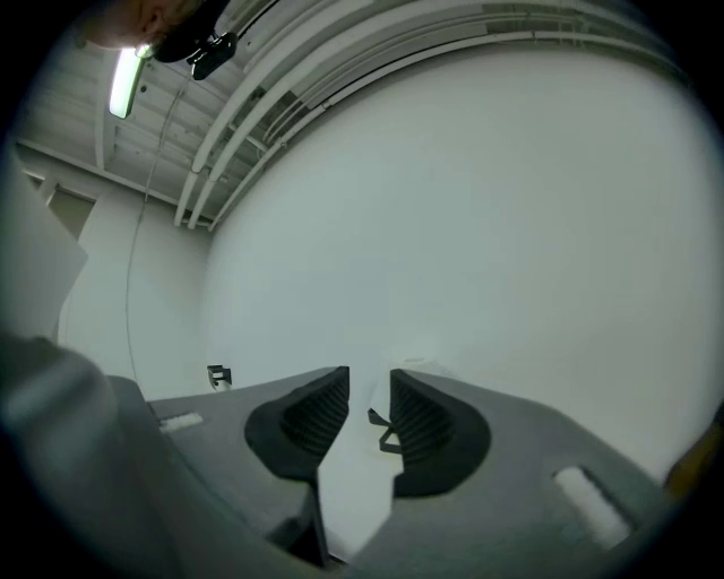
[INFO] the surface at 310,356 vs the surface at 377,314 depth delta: 8 cm
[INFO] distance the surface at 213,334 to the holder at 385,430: 142 cm
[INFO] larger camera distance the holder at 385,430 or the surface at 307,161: the surface at 307,161
